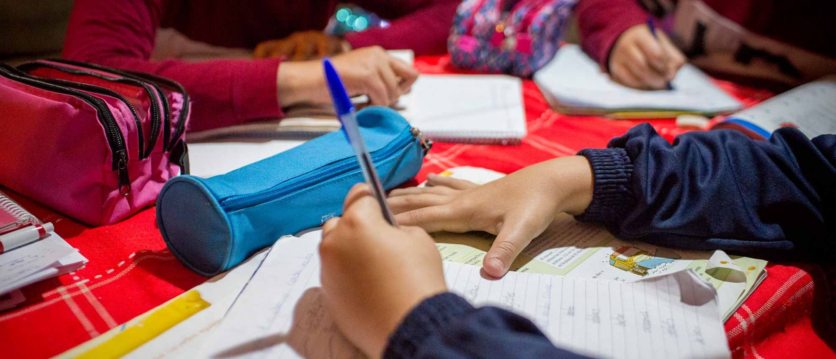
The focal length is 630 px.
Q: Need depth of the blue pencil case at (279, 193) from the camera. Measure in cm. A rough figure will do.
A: 43cm.
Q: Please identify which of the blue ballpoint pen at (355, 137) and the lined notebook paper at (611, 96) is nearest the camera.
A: The blue ballpoint pen.
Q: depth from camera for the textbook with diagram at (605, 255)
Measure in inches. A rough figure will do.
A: 17in.
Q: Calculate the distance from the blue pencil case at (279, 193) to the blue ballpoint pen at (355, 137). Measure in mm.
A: 102mm.
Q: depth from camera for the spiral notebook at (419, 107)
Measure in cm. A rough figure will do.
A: 70cm.
